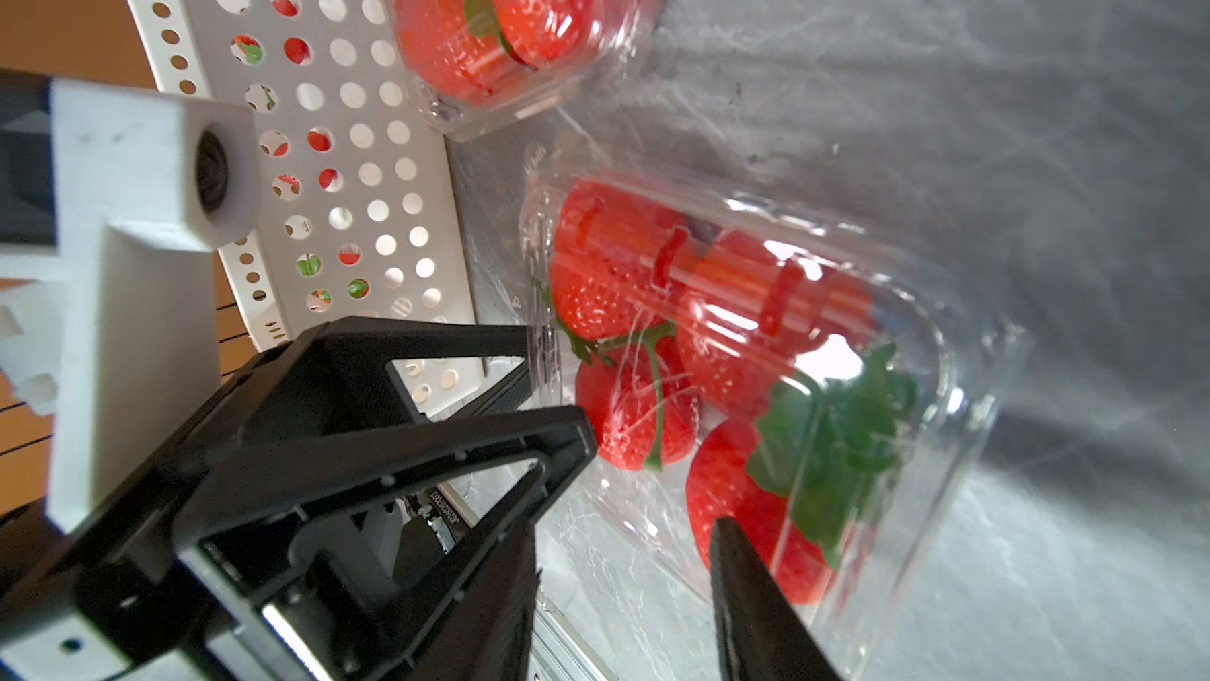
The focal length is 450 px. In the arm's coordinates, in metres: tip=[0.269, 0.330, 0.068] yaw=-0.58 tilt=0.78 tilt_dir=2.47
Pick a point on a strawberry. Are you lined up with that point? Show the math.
Strawberry: at (639, 400)
Where the gripper would land if lowered straight down: (694, 480)
Gap right in the image ≈ -0.021 m
Gap up in the image ≈ 0.010 m
Image right, in the arm's axes = (cos(yaw), sin(yaw)) = (cos(-0.58), sin(-0.58)) = (0.836, -0.548)
Image up, in the arm's axes = (-sin(yaw), cos(yaw)) = (0.548, 0.836)
Move = gap right · image right + gap up · image up = -0.021 · (0.836, -0.548) + 0.010 · (0.548, 0.836) = (-0.012, 0.020) m
New position = tip + move = (0.269, 0.330) + (-0.012, 0.020) = (0.257, 0.350) m
Distance to move = √((-0.012)² + 0.020²) = 0.023 m
Lined up (within 0.02 m)? 0.023 ≥ 0.02, so no
